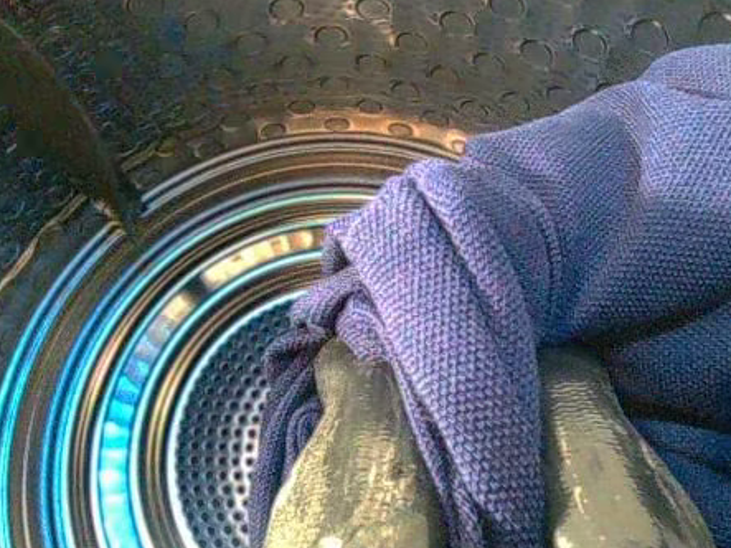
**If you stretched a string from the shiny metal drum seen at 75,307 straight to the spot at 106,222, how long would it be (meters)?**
0.080 m

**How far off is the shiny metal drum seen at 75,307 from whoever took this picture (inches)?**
23.5 in

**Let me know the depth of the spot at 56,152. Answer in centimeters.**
50.4 cm

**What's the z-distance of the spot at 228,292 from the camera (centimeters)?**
64.4 cm

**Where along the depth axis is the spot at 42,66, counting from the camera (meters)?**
0.415 m

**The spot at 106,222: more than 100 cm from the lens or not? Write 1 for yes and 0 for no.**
0

